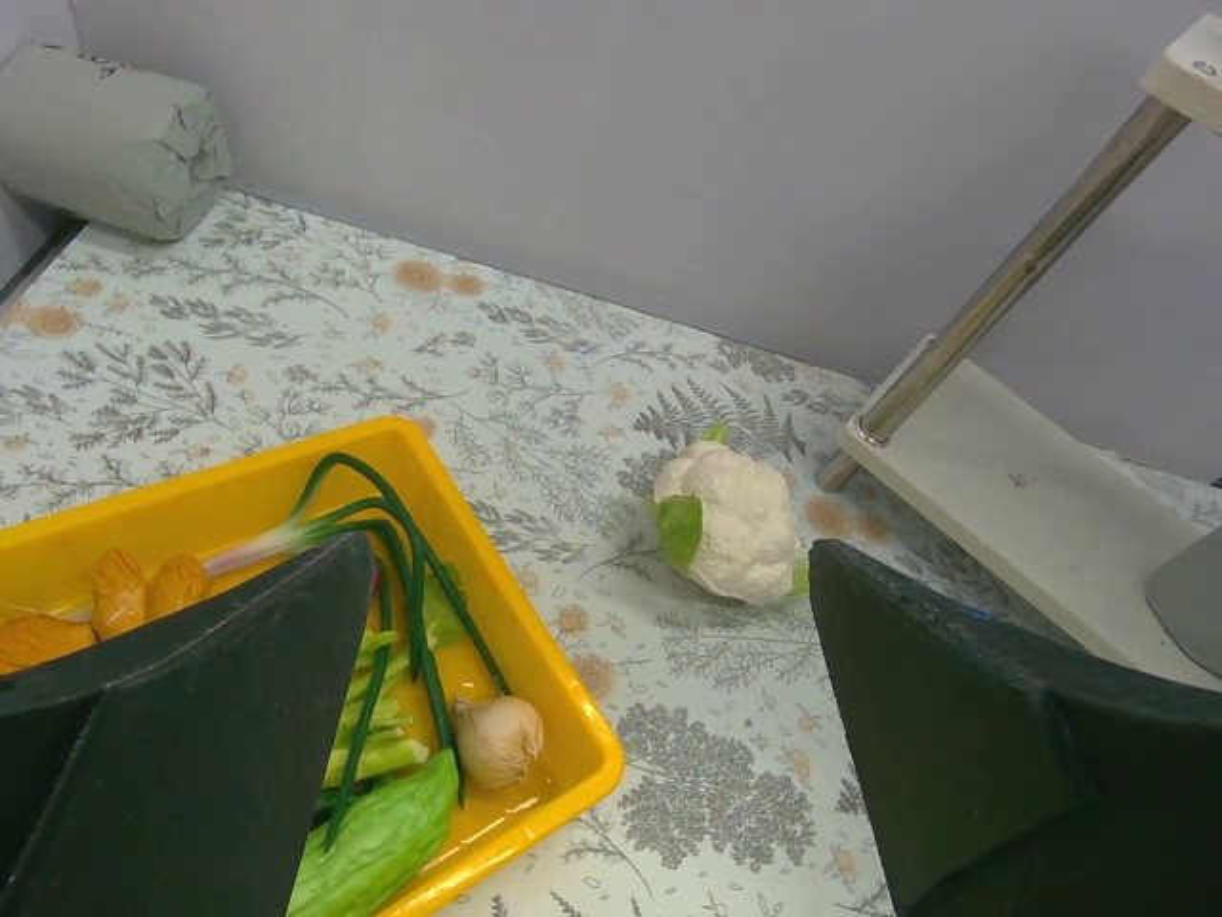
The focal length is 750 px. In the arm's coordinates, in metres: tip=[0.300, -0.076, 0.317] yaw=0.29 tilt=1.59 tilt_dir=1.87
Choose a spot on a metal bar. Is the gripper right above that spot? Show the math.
Metal bar: at (1152, 125)
Spot straight below the gripper: (410, 855)
Error right in the image ≈ 0.278 m
Error up in the image ≈ 0.289 m
Image right, in the arm's axes = (cos(yaw), sin(yaw)) = (cos(0.29), sin(0.29)) = (0.958, 0.286)
Image up, in the arm's axes = (-sin(yaw), cos(yaw)) = (-0.286, 0.958)
Move = error right × image right + error up × image up = 0.278 × (0.958, 0.286) + 0.289 × (-0.286, 0.958) = (0.184, 0.356) m
New position = tip + move = (0.300, -0.076) + (0.184, 0.356) = (0.484, 0.280) m
Distance to move = √(0.184² + 0.356²) = 0.401 m
Lined up (within 0.02 m)? 0.401 ≥ 0.02, so no
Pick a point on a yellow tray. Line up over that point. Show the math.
Yellow tray: at (201, 514)
Spot straight below the gripper: (410, 855)
Error right in the image ≈ -0.136 m
Error up in the image ≈ 0.152 m
Image right, in the arm's axes = (cos(yaw), sin(yaw)) = (cos(0.29), sin(0.29)) = (0.958, 0.286)
Image up, in the arm's axes = (-sin(yaw), cos(yaw)) = (-0.286, 0.958)
Move = error right × image right + error up × image up = -0.136 × (0.958, 0.286) + 0.152 × (-0.286, 0.958) = (-0.174, 0.107) m
New position = tip + move = (0.300, -0.076) + (-0.174, 0.107) = (0.126, 0.031) m
Distance to move = √((-0.174)² + 0.107²) = 0.204 m
Lined up already (within 0.02 m)? 0.204 ≥ 0.02, so no
